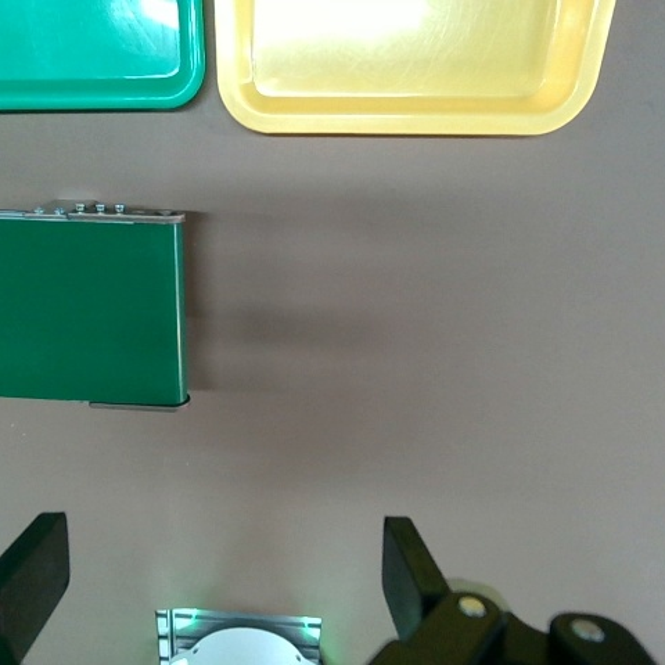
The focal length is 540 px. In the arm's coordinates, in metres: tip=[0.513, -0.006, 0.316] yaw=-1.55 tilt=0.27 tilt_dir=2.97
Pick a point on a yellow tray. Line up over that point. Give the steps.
Yellow tray: at (305, 65)
Going straight down, the gripper lands at: (268, 266)
Gap right in the picture ~ 0.028 m
Gap up in the picture ~ 0.155 m
Picture right, in the arm's axes = (cos(yaw), sin(yaw)) = (cos(-1.55), sin(-1.55)) = (0.021, -1.000)
Picture up, in the arm's axes = (-sin(yaw), cos(yaw)) = (1.000, 0.021)
Move = gap right * picture right + gap up * picture up = 0.028 * (0.021, -1.000) + 0.155 * (1.000, 0.021) = (0.156, -0.025) m
Goal = tip + move = (0.513, -0.006) + (0.156, -0.025) = (0.669, -0.031) m
Distance to move = sqrt(0.156**2 + (-0.025)**2) = 0.158 m
Lined up already (within 0.02 m)? 0.158 >= 0.02, so no
